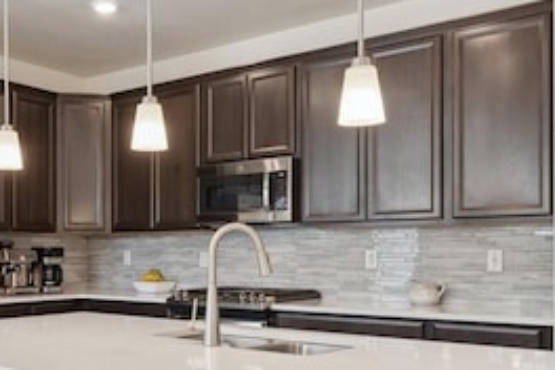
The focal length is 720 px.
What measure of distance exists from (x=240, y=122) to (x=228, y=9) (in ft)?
2.39

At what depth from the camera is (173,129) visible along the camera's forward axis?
5.17 m

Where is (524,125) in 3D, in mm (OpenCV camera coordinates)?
(1213, -288, 3890)

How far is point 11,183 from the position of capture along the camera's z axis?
497cm

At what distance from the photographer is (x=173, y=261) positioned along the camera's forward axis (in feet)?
18.1

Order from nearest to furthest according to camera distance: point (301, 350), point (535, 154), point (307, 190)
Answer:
point (301, 350) < point (535, 154) < point (307, 190)

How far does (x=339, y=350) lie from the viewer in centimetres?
230

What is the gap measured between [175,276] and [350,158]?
5.98 feet

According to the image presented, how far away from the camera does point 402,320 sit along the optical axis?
12.7 ft

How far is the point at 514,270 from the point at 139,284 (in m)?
2.53

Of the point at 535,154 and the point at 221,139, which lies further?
the point at 221,139

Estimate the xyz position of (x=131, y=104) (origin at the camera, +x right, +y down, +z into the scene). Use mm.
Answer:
(-1110, -608, 5367)

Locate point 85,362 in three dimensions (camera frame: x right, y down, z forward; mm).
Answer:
(-530, 489, 1894)

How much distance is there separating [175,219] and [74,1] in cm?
164

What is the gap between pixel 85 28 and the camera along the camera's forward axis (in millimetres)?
4828

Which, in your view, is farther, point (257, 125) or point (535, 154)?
point (257, 125)

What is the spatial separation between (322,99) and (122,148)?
1.67 metres

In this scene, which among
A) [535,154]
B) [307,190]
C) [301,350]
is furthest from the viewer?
[307,190]

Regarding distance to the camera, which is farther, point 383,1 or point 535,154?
point 383,1

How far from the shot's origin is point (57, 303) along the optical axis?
506cm

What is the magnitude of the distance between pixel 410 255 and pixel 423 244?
101 mm

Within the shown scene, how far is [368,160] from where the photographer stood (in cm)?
433

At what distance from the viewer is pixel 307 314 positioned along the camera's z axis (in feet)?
13.7
